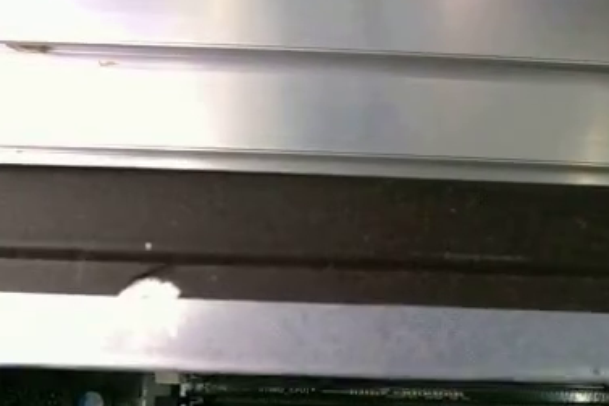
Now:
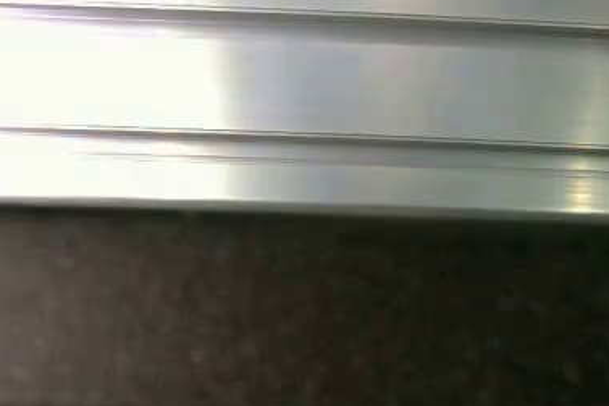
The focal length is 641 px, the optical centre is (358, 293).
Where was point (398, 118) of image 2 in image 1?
[469, 145]
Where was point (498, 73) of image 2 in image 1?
[554, 106]
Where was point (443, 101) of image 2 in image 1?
[507, 130]
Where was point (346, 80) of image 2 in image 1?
[424, 112]
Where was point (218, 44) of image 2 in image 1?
[314, 82]
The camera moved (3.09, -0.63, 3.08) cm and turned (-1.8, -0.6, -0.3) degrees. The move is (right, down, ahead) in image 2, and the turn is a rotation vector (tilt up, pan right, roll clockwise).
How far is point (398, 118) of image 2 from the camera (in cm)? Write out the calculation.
Match in image 1: (469, 145)
Lens distortion: small
Without the rotation = (469, 145) rotated by (1.8, 0.6, 0.3) degrees = (478, 124)
Shift in x = 478 - 398 = 80 px
Pixels from centre = 478 - 358 = 120 px
Depth = (focal length * move right - pixels from centre * move ahead) / shift = (641 * 3.09 - 120 * 3.08) / 80 = (1980.69 - 369.6) / 80 = 1611.09 / 80 = 20.1 cm
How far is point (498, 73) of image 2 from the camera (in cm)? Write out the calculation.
Match in image 1: (554, 106)
Lens distortion: small
Without the rotation = (554, 106) rotated by (1.8, 0.6, 0.3) degrees = (564, 84)
Shift in x = 564 - 498 = 66 px
Pixels from centre = 564 - 358 = 206 px
Depth = (focal length * move right - pixels from centre * move ahead) / shift = (641 * 3.09 - 206 * 3.08) / 66 = (1980.69 - 634.48) / 66 = 1346.21 / 66 = 20.4 cm
